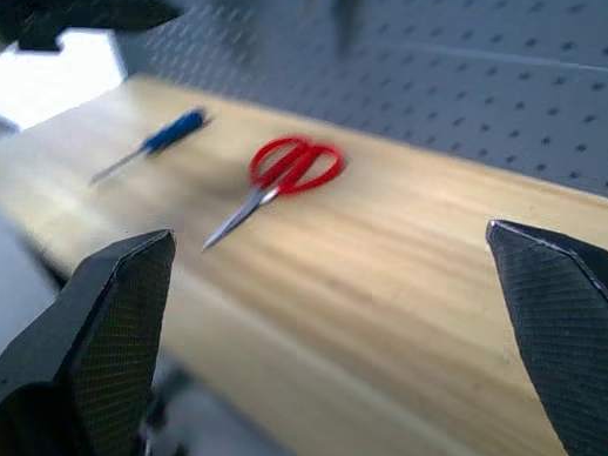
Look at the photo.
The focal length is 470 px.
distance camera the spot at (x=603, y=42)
Approximately 30.6 cm
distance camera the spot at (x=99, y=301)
Approximately 6.9 cm
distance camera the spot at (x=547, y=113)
Approximately 36.0 cm
